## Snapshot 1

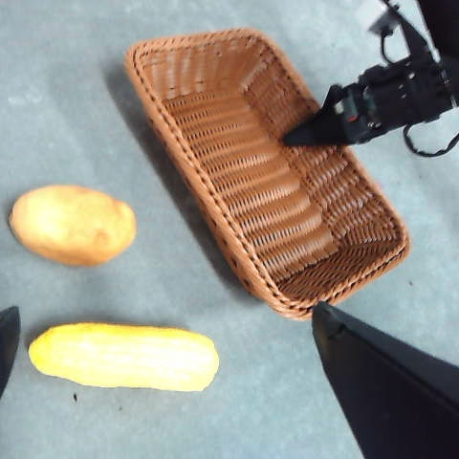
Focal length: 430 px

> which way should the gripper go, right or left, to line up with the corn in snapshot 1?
Left.
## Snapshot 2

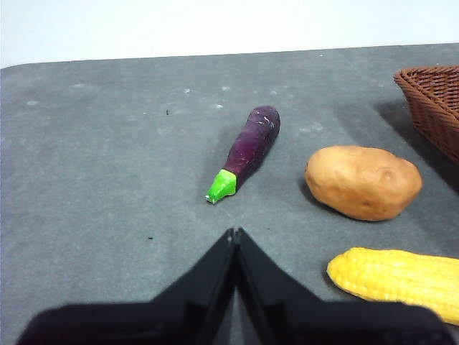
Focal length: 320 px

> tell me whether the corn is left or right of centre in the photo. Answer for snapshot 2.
Right.
